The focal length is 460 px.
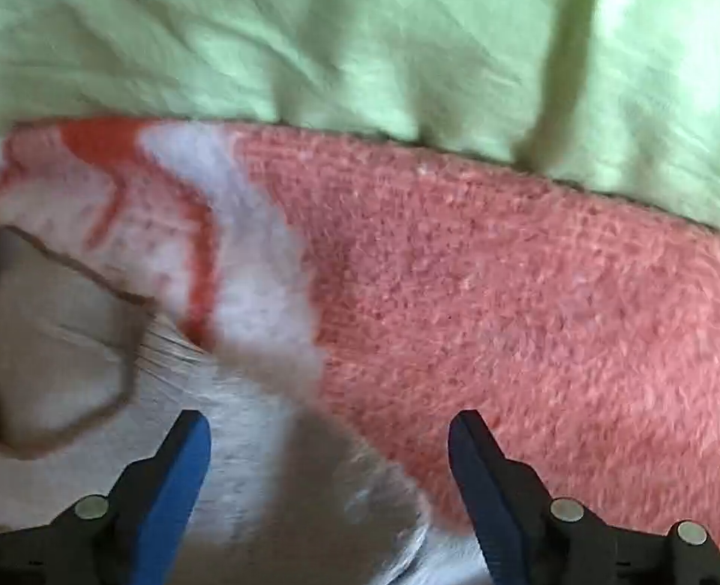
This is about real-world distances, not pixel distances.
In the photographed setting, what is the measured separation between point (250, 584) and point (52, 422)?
94 millimetres

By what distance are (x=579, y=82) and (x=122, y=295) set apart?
0.563ft

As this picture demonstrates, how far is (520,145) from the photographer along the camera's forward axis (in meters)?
0.12

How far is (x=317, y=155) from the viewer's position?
5.63 inches

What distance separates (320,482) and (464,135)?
113 mm

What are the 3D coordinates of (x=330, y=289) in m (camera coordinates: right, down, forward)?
(-0.010, -0.001, 0.156)

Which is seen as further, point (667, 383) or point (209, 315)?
point (209, 315)

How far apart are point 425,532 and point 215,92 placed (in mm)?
160

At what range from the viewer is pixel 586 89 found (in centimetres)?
9.4

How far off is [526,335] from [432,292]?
0.105 feet

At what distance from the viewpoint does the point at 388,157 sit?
0.441 feet

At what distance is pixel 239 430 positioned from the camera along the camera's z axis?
14.2 cm

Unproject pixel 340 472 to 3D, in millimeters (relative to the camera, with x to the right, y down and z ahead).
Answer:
(-5, 55, 134)

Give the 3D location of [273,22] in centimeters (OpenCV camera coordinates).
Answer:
(-2.3, -7.7, 11.3)

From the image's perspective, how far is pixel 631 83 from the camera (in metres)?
0.09

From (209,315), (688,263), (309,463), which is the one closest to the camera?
(688,263)

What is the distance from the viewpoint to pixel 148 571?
2.45 inches

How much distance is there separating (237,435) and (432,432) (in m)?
0.06

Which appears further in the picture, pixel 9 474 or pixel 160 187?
pixel 160 187

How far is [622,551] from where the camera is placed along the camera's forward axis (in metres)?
0.06

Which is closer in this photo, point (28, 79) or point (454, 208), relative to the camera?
point (454, 208)

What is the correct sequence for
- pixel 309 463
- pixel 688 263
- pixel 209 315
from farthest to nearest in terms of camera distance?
pixel 209 315 > pixel 309 463 > pixel 688 263

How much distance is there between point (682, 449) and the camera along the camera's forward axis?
0.12m
